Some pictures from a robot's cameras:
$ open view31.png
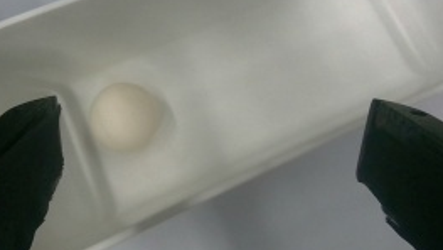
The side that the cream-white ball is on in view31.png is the left.
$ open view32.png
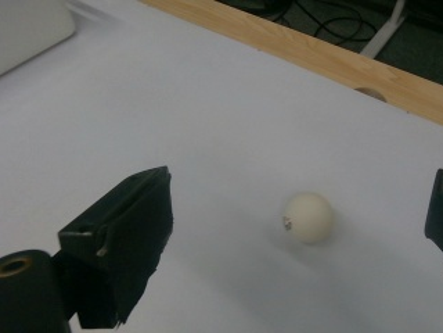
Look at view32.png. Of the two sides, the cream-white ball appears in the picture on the right.
